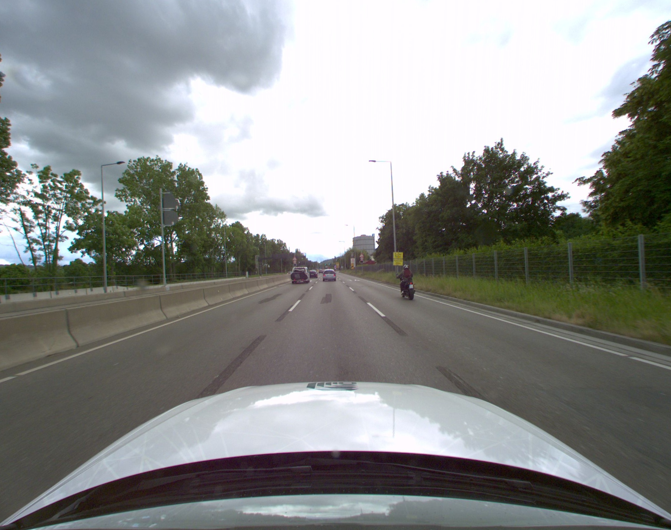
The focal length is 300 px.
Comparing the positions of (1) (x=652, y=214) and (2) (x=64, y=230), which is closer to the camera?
(1) (x=652, y=214)

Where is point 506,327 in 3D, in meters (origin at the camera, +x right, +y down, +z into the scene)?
(4.23, 1.53, 7.66)

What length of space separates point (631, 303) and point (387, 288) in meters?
15.8

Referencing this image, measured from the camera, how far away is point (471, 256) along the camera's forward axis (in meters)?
21.0

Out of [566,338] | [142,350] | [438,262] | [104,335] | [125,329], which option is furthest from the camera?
[438,262]

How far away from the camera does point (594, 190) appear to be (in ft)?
53.0

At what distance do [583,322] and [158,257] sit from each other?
50077 mm

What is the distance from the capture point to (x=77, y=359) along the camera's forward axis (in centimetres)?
533

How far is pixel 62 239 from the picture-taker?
2952cm

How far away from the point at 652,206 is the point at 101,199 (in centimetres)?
3631

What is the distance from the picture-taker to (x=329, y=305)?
12.6 m

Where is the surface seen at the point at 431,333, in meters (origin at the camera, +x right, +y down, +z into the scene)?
(2.19, 1.55, 7.04)

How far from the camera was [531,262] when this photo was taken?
15334 millimetres

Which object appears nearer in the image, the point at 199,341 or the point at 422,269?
the point at 199,341

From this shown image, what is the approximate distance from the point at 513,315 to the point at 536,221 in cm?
3155

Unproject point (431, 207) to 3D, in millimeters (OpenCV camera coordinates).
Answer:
(12810, -7604, 41191)

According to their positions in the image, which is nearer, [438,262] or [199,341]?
[199,341]

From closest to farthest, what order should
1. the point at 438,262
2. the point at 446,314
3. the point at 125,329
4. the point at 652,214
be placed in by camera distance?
the point at 125,329
the point at 446,314
the point at 652,214
the point at 438,262

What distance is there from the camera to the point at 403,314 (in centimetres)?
996

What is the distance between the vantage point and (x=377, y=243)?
63.3 m

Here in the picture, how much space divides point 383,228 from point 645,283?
5759 cm

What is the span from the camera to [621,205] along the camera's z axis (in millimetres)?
14867

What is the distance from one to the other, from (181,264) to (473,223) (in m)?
50.6
